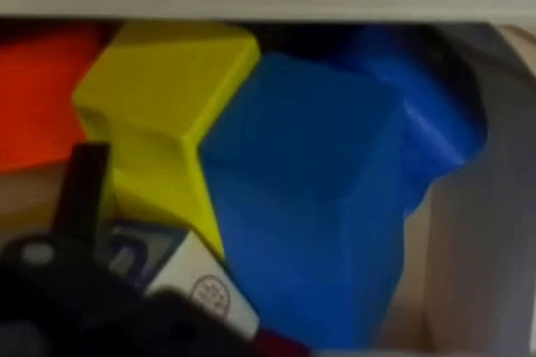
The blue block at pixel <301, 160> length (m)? Roughly 0.063 m.
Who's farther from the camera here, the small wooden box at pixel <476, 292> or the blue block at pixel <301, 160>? The small wooden box, it's more distant.
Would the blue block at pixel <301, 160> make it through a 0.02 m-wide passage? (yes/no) No
